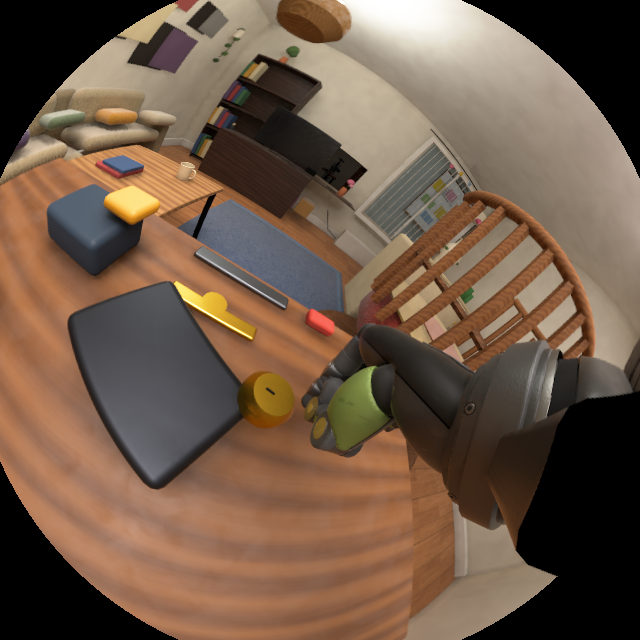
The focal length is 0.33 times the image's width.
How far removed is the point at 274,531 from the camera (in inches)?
4.61

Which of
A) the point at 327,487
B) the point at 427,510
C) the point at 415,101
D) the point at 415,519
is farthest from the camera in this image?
the point at 415,101

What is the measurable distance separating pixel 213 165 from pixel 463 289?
9.990 ft

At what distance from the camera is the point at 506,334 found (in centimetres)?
53.6

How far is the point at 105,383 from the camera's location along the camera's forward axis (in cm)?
7.7

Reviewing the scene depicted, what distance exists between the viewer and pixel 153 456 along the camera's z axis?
77 mm

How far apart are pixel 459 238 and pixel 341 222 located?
7.538 ft

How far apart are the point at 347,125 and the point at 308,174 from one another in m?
1.216

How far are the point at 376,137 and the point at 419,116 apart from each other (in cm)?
88.6

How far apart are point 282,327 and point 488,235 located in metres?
4.260

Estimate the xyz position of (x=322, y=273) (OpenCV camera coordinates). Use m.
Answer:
(0.028, -0.522, 2.327)

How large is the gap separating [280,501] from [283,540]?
0.141 feet

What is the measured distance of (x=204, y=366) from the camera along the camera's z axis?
5.37 inches

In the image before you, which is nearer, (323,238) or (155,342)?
(155,342)

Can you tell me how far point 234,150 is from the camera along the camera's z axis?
6.217 ft

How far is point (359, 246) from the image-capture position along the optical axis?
3318 millimetres

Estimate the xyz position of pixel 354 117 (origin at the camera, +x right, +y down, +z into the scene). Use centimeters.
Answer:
(52.8, -310.0, 213.5)

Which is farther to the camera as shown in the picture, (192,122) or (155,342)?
(192,122)

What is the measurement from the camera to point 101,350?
0.084 meters

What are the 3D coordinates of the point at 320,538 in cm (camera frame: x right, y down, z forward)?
(0.1, 22.1, 13.1)

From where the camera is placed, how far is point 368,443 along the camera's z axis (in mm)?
256

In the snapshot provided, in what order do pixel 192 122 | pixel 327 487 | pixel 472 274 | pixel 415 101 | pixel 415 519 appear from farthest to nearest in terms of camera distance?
pixel 192 122 → pixel 415 101 → pixel 415 519 → pixel 472 274 → pixel 327 487

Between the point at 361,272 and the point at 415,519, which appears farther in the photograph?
the point at 361,272
